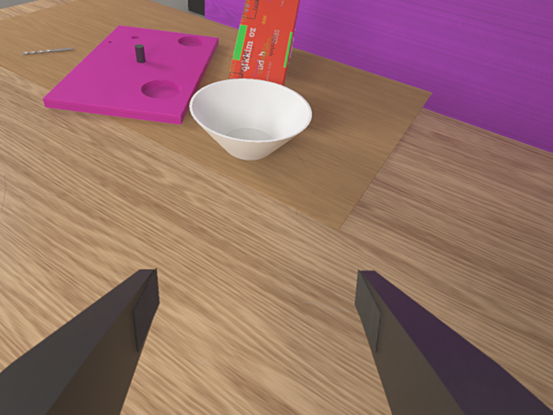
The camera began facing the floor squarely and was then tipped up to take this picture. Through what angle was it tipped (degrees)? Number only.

47

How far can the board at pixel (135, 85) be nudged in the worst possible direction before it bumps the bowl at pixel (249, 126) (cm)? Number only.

3.7

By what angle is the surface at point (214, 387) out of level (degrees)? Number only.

0

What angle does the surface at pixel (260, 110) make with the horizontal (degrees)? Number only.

53

